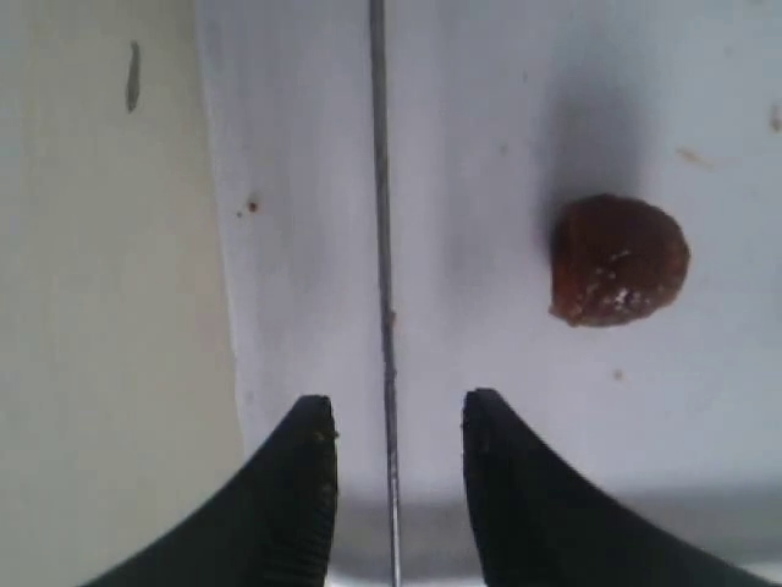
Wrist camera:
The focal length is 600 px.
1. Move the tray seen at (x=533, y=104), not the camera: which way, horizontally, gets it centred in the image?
left
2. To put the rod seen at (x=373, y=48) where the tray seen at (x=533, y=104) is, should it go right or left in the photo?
right
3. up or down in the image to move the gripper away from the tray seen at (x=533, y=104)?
down
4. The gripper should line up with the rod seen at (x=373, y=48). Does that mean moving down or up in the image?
up
